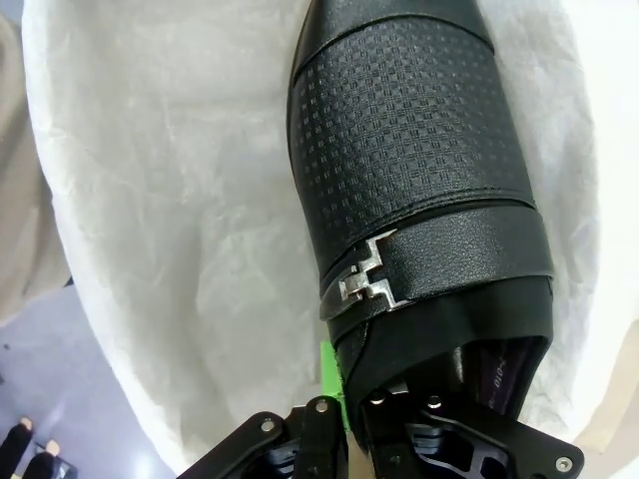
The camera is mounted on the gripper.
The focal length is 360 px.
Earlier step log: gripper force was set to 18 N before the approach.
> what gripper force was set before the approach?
The gripper force was set to 18 N.
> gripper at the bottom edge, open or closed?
It looks closed, with the jaws nearly together.
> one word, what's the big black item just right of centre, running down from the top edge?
Shoe
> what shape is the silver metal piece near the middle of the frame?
Angular, stepped zigzag
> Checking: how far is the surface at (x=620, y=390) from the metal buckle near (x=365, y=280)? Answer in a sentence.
The metal buckle near (x=365, y=280) lies at a distance from the surface at (x=620, y=390) of about 24.4 centimeters.
